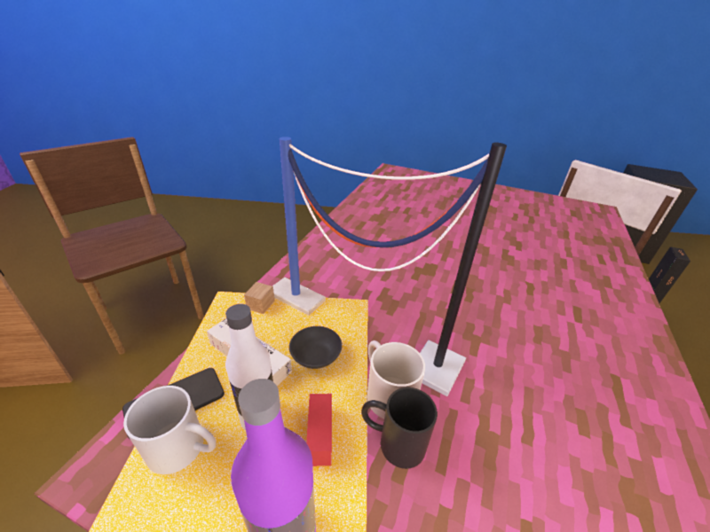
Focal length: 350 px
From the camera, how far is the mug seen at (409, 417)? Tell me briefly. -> Somewhere near 56.1 cm.
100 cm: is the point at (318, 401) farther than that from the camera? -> no
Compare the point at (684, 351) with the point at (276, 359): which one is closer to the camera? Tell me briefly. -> The point at (276, 359), it seems.
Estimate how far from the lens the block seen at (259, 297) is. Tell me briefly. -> 74.7 cm.
